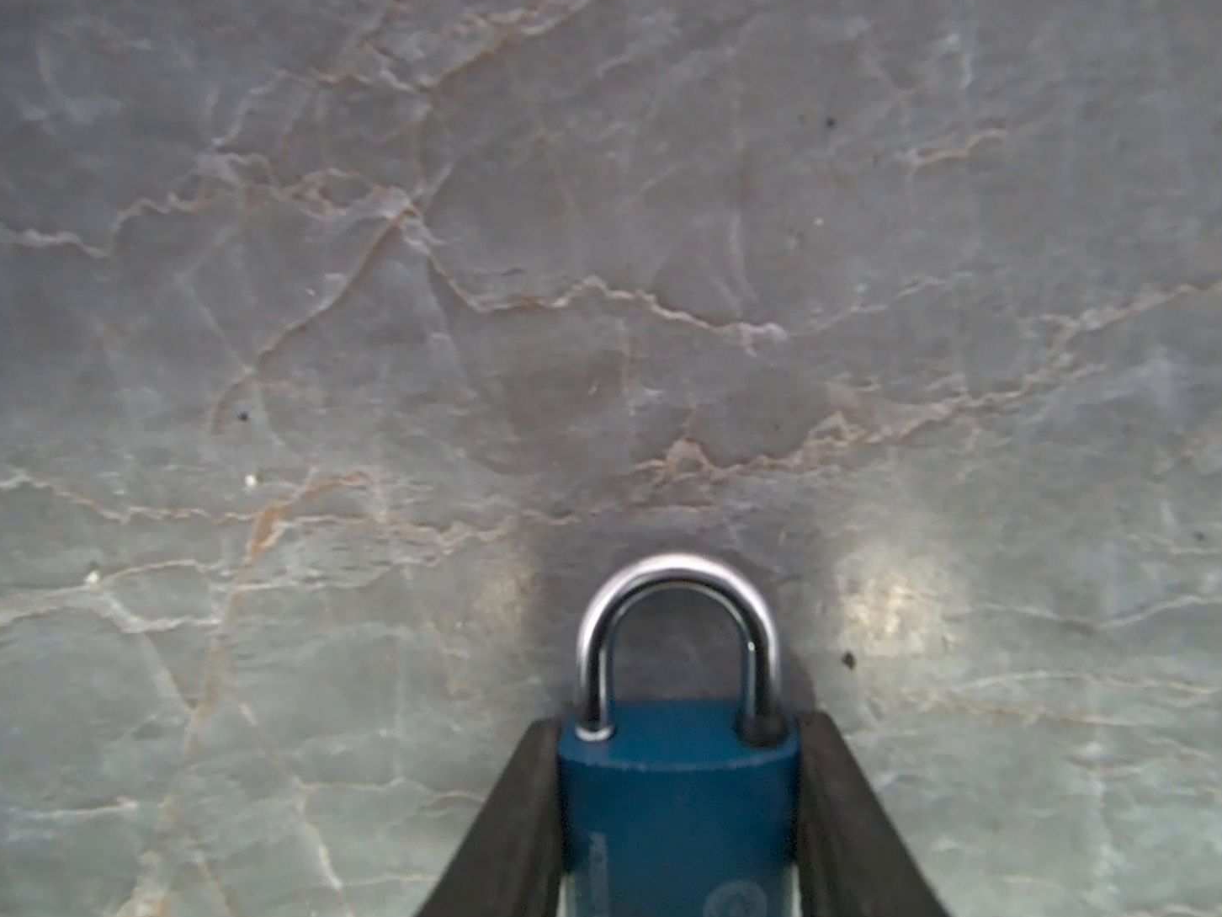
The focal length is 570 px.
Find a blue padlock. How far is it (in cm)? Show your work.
Pixel: (681, 776)
Edge pixels: (558, 748), (799, 748)
Apparent size = 799 - 558 = 241 px
True size ≈ 3.6 cm
Depth = focal length × true size / apparent size = 570 × 3.6 / 241 = 8.5 cm
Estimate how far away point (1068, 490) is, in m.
0.09
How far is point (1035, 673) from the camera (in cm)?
9.4
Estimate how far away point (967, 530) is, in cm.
9.0
